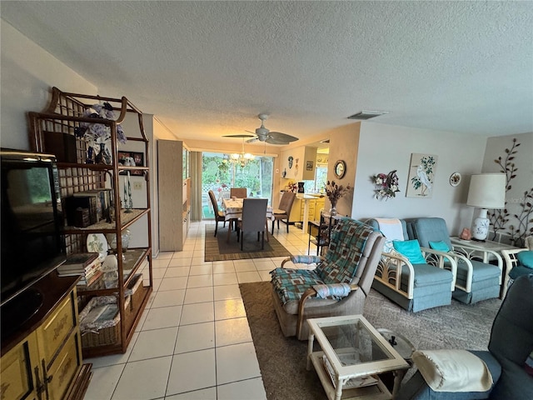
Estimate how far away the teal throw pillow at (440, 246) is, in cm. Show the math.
Edges: (428, 244), (450, 248)
Real span ≈ 30.7 cm
Span in pixels = √((450 - 428)² + (248 - 244)²) = 22 px
Focal length ≈ 210 px
Distance = focal length · real span / span in pixels = 210 · 30.7 / 22 = 293.0 cm
